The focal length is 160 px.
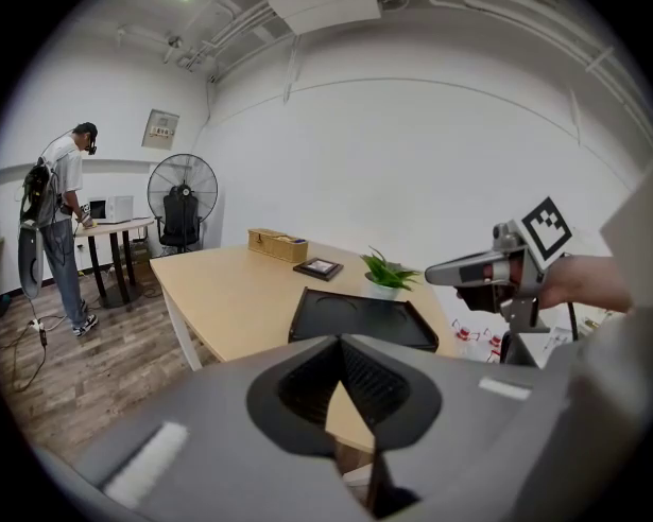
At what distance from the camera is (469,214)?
740 millimetres

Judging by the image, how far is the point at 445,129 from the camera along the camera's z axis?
68.3 cm

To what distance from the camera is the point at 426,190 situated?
0.829 meters

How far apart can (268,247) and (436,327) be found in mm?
727

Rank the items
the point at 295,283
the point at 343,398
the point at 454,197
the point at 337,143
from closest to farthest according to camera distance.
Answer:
the point at 343,398, the point at 295,283, the point at 454,197, the point at 337,143

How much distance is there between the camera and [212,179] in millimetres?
1648

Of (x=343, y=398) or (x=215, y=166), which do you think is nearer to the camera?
(x=343, y=398)

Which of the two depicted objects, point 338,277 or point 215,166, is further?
point 215,166

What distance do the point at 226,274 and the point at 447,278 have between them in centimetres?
57.2

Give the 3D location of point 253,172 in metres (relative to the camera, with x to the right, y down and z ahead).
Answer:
(-0.729, -0.875, 1.386)

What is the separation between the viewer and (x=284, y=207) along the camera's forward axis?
4.254ft

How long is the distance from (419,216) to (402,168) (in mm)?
330

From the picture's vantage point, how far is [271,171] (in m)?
1.288

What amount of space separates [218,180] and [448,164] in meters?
2.319

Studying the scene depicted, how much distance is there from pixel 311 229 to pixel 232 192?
113.5cm

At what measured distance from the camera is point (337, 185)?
106.5 cm

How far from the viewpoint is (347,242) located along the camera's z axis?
1.115 metres

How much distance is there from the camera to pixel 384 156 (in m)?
0.889

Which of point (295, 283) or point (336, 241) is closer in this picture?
point (295, 283)

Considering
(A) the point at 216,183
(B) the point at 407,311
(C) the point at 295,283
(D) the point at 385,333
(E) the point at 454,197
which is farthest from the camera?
(A) the point at 216,183

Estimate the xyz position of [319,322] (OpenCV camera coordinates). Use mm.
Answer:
(-12, 97, 245)

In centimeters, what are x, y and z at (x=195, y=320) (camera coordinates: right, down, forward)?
(-26.6, 12.2, 26.3)

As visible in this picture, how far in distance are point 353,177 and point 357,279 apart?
747mm
